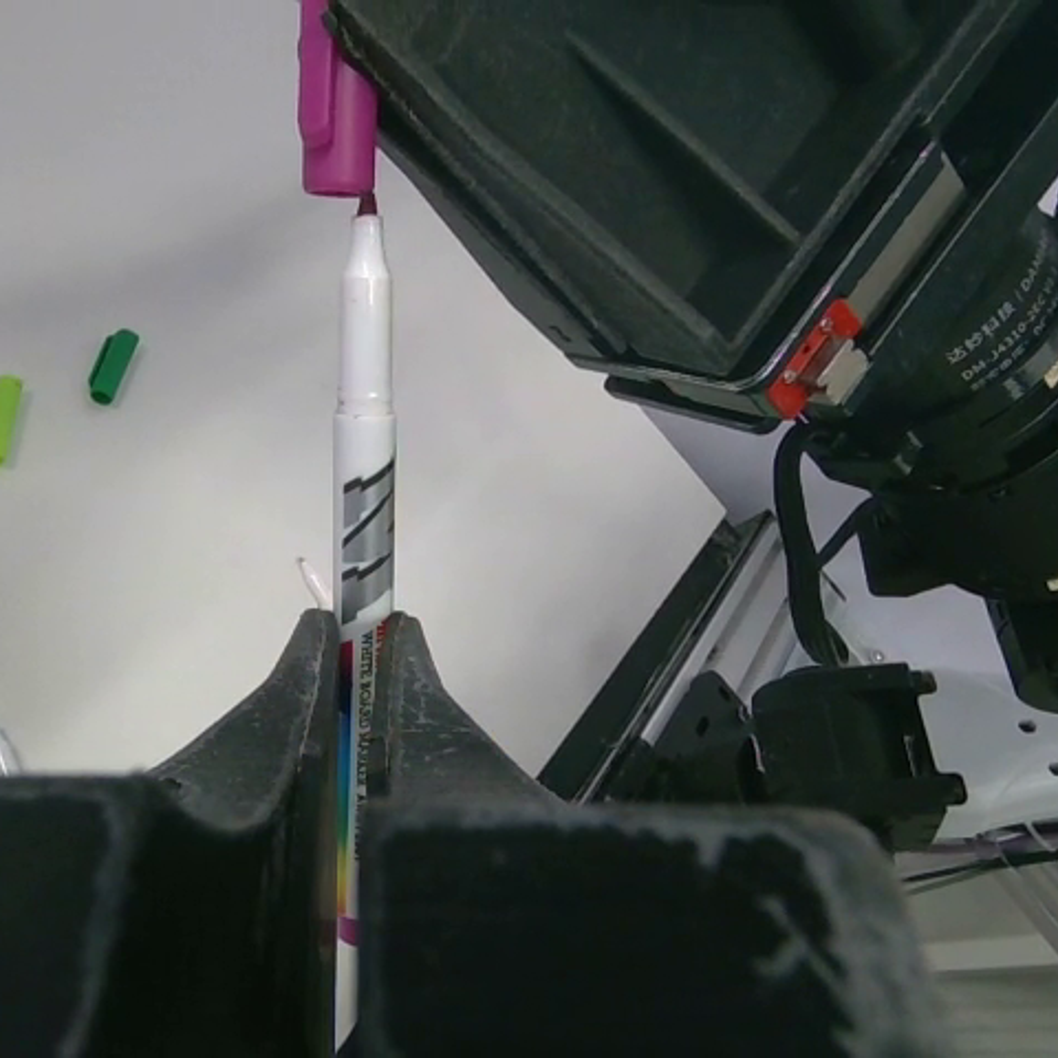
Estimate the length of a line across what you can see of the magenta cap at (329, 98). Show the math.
Real span ~ 1.1 cm
Endpoints: (300, 98), (375, 98)
Span in pixels = 375 - 300 = 75 px
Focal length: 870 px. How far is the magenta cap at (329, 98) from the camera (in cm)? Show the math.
Depth = focal length * real span / span in pixels = 870 * 1.1 / 75 = 12.8 cm
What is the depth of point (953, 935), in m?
0.721
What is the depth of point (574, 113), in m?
0.130
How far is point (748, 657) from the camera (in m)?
0.576
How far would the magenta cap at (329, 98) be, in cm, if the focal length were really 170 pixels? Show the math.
Depth = focal length * real span / span in pixels = 170 * 1.1 / 75 = 2.5 cm
